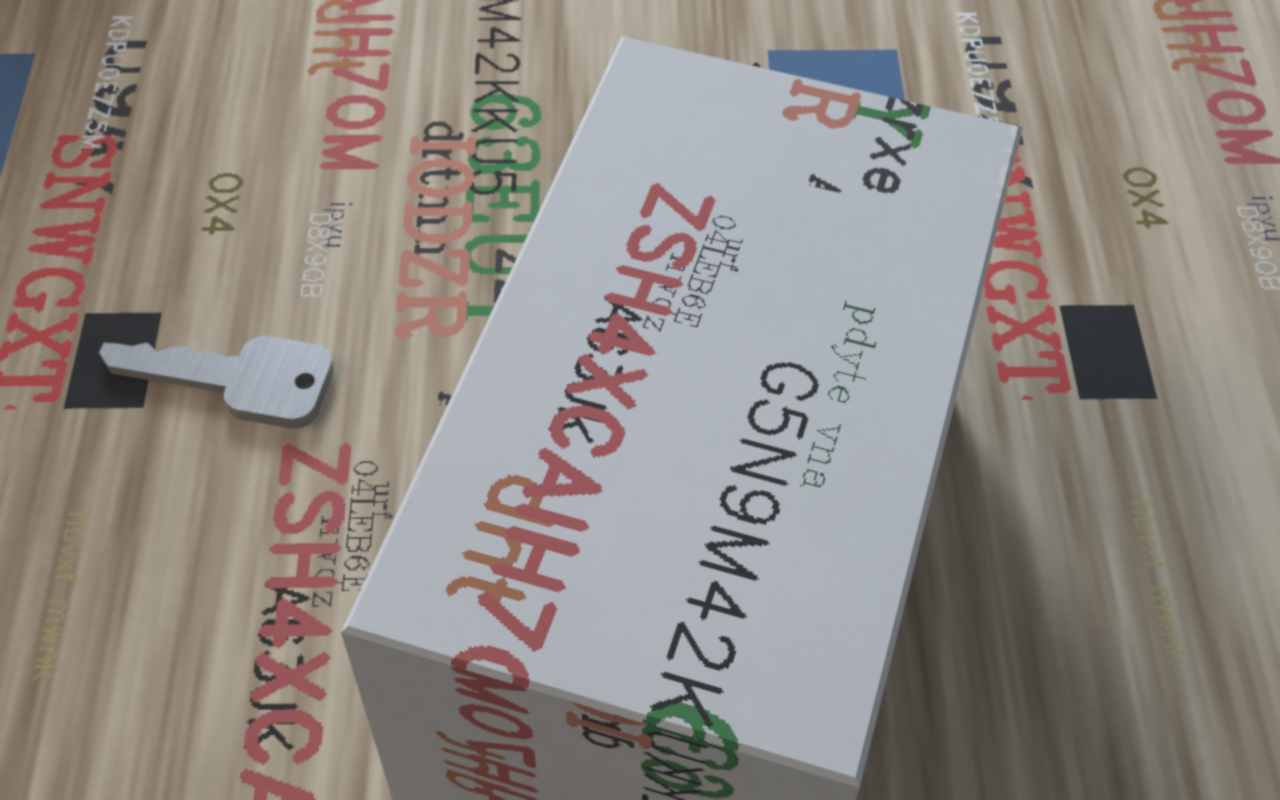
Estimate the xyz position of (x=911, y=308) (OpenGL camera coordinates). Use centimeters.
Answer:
(4.0, 1.3, -23.4)

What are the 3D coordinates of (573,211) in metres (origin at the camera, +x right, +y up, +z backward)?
(-0.010, 0.029, -0.244)

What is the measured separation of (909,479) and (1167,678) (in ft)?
0.304

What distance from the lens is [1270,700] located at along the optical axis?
27.8 centimetres

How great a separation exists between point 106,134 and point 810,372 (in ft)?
0.647

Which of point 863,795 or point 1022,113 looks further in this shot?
point 1022,113

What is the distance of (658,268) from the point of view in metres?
0.238

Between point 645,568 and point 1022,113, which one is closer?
point 645,568

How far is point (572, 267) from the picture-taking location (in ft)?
0.780

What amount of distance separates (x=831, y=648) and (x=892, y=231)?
71 millimetres

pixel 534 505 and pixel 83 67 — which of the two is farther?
pixel 83 67

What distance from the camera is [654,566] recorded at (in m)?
0.209

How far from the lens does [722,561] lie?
209 millimetres

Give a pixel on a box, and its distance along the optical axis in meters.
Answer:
(688, 450), 0.219 meters

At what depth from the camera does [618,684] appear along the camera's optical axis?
199 mm

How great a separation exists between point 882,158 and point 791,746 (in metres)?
0.100

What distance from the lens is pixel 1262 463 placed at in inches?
12.07

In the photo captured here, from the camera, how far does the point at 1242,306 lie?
32.9 cm
